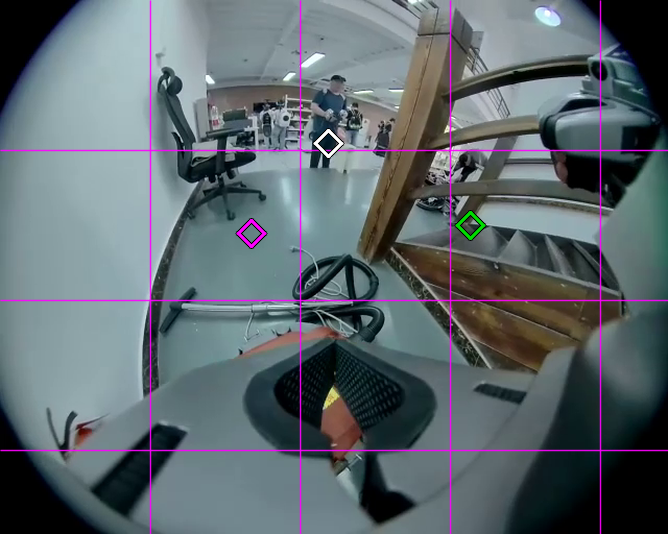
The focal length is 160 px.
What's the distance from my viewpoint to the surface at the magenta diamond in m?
1.02
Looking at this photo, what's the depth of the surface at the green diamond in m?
1.40
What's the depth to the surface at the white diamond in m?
2.27
